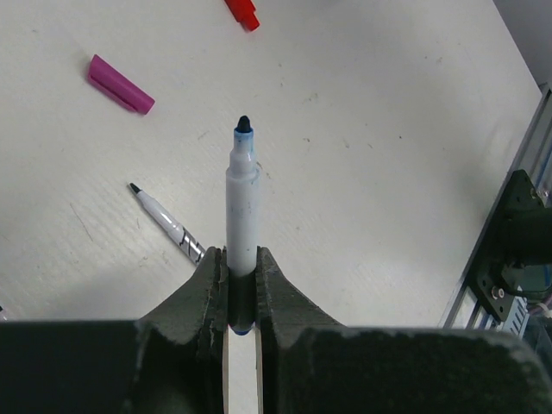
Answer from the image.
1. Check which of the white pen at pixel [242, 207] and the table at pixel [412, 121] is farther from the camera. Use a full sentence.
Between the white pen at pixel [242, 207] and the table at pixel [412, 121], the more distant from the lens is the table.
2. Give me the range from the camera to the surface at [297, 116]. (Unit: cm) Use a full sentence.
The surface at [297, 116] appears at a camera distance of 29.9 centimeters.
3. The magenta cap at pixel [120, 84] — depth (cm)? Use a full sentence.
The z-distance from the camera to the magenta cap at pixel [120, 84] is 21.2 centimeters.
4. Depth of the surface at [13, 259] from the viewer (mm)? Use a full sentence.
The surface at [13, 259] has a depth from the camera of 176 millimeters.
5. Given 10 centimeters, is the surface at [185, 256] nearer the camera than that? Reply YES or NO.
NO
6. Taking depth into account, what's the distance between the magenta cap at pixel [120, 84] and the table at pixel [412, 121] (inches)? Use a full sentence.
A straight line from the magenta cap at pixel [120, 84] to the table at pixel [412, 121] would be 11.3 inches long.
